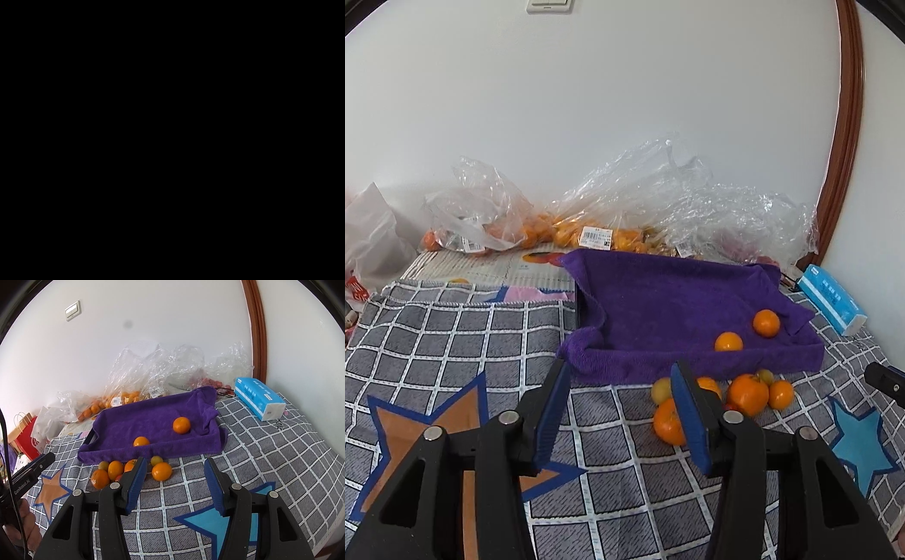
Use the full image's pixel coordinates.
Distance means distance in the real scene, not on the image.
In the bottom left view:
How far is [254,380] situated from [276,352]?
24.3 cm

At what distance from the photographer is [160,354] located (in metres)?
0.451

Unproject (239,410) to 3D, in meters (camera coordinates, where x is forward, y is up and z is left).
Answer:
(0.326, 0.045, -0.174)

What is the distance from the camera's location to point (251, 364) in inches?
20.03

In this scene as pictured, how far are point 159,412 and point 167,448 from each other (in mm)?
173

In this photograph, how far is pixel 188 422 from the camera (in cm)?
29.4

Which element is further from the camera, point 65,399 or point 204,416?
point 65,399

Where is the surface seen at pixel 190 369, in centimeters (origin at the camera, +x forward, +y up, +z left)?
(37.5, 17.4, -4.8)

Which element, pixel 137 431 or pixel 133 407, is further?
pixel 133 407

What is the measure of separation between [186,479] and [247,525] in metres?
0.178

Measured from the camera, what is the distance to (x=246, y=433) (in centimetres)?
26.1

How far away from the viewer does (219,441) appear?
0.787 ft

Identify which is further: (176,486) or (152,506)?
(176,486)

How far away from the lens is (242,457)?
21.3cm

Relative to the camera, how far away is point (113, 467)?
22.7cm

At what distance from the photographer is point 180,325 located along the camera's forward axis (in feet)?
1.339

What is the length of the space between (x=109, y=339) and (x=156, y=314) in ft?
0.708
